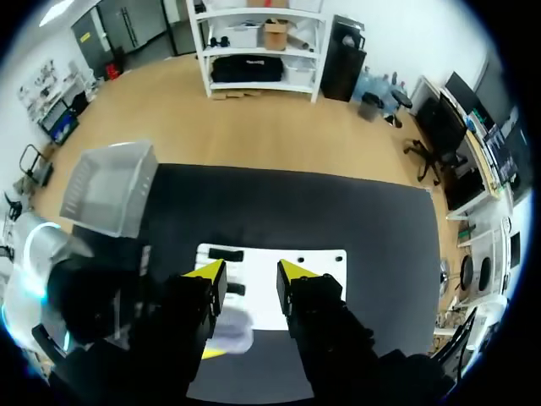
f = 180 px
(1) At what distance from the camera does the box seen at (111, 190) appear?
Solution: 0.395 meters
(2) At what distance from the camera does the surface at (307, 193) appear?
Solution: 0.389 meters
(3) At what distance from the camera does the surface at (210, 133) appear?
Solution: 1.478 meters
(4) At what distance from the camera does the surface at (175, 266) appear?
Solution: 0.321 meters
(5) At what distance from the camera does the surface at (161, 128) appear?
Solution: 1.532 meters
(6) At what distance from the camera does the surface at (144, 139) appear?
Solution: 1.485 meters
